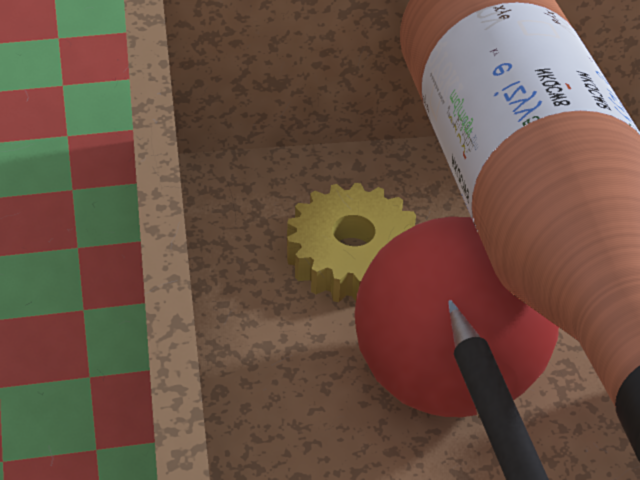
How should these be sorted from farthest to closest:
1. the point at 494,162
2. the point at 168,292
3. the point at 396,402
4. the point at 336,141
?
1. the point at 336,141
2. the point at 396,402
3. the point at 494,162
4. the point at 168,292

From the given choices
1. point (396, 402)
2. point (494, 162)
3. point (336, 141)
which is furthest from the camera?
point (336, 141)

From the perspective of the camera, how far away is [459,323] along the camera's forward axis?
478 millimetres

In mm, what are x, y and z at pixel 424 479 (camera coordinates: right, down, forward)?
(36, 83, 521)

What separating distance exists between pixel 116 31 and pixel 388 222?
0.177 meters

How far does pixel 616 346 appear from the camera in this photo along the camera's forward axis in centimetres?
40.5

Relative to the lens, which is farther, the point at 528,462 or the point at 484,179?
the point at 484,179

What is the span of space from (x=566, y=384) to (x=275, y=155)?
0.159m

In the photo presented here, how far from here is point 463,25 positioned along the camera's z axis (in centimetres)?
52.3

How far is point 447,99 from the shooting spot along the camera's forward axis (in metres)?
0.509

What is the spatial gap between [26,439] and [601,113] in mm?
228

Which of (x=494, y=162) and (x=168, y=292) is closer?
(x=168, y=292)

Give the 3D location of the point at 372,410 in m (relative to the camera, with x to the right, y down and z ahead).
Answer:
(0.019, 0.061, 0.540)

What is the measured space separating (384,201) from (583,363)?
101 mm

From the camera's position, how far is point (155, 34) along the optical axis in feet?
1.628

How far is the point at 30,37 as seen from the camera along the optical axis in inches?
26.71

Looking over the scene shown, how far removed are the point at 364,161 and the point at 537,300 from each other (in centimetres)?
19.3

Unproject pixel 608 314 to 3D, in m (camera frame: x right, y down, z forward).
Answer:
(0.079, 0.020, 0.413)

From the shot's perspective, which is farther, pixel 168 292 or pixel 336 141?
pixel 336 141

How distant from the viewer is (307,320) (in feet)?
1.861

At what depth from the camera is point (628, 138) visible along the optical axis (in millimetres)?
458

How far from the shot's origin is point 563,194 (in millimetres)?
440

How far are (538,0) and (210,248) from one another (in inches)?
6.28
